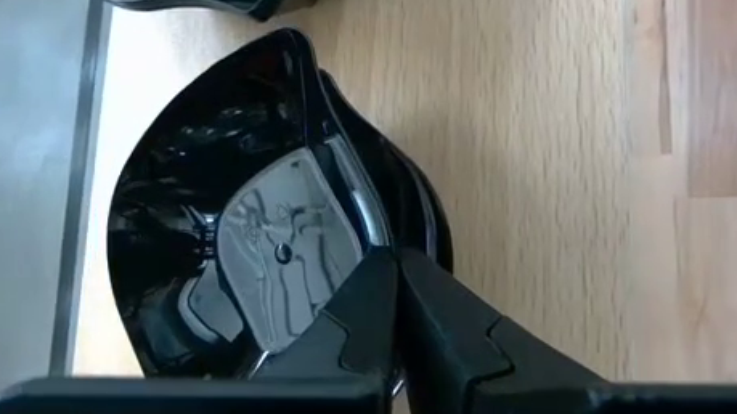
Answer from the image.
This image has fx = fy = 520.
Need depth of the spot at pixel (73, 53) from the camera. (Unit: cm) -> Roughly 174.2 cm
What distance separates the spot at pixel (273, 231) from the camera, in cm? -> Roughly 13.0 cm
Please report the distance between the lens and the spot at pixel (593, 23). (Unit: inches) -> Roughly 10.9 in
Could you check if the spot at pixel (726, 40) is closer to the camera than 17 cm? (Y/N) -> N
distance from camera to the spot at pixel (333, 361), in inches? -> Roughly 2.4 in
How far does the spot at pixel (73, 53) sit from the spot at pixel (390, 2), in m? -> Roughly 1.801 m
